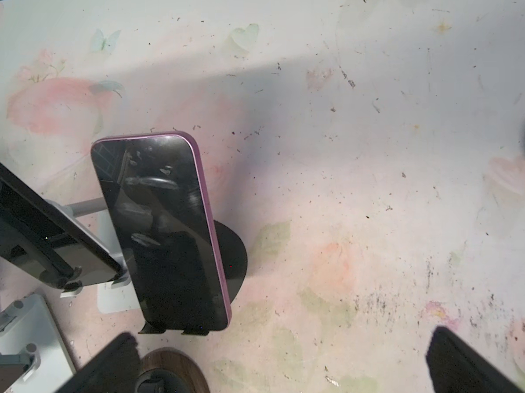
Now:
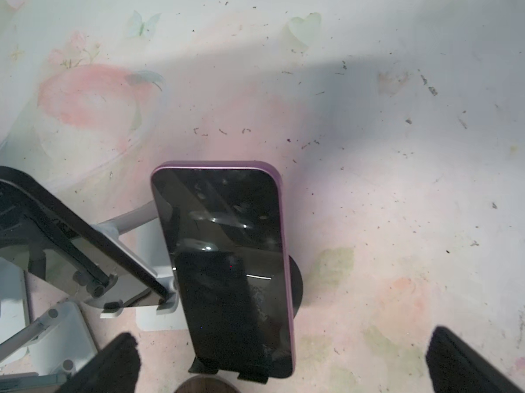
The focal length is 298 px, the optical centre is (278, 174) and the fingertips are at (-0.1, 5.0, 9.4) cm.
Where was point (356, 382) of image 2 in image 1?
[295, 338]
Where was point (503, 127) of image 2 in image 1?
[408, 109]
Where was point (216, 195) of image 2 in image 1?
[145, 163]
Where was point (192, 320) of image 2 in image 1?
[137, 281]
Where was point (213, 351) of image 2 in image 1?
[160, 315]
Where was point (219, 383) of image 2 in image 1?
[173, 353]
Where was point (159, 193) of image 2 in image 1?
[99, 167]
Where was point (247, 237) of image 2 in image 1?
[174, 196]
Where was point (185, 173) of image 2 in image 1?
[116, 146]
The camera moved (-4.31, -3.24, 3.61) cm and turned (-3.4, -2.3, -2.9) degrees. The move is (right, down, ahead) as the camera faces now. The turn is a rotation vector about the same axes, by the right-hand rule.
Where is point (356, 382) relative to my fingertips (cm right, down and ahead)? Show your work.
In image 1: (295, 338)
Lens distortion: small
Corrected for the turn = (295, 338) rotated by (3.4, 2.3, 2.9) degrees = (299, 317)
Parallax in y = 317 - 382 = -65 px
Pixels from centre = 317 - 174 = 143 px
Depth = (focal length · move down - pixels from centre · move ahead) / parallax = (298 · (-3.24) - 143 · 3.61) / (-65) = (-965.52 - 516.23) / (-65) = -1481.75 / (-65) = 22.8 cm
Right of the camera ≈ 6.0 cm
Down from the camera ≈ 14.9 cm
Offset = (right, down, depth) - fingertips = (6.0, 14.9, 22.8) - (-0.1, 5.0, 9.4) = (6.1, 9.9, 13.4) cm
Between the fingers? no
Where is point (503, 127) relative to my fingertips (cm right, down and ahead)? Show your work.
In image 1: (408, 109)
Lens distortion: small
Corrected for the turn = (408, 109) rotated by (3.4, 2.3, 2.9) degrees = (428, 96)
Parallax in x = 428 - 503 = -75 px
Pixels from centre = 428 - 278 = 150 px
Depth = (focal length · move right - pixels from centre · move ahead) / parallax = (298 · (-4.31) - 150 · 3.61) / (-75) = (-1284.38 - 541.5) / (-75) = -1825.88 / (-75) = 24.3 cm
Right of the camera = (x - centre x) · depth / focal length = (503 - 278) · 24.3 / 298 = 18.3 cm
Down from the camera = (y - centre y) · depth / focal length = (127 - 174) · 24.3 / 298 = -3.8 cm
Offset = (right, down, depth) - fingertips = (18.3, -3.8, 24.3) - (-0.1, 5.0, 9.4) = (18.4, -8.8, 14.9) cm
Between the fingers? no
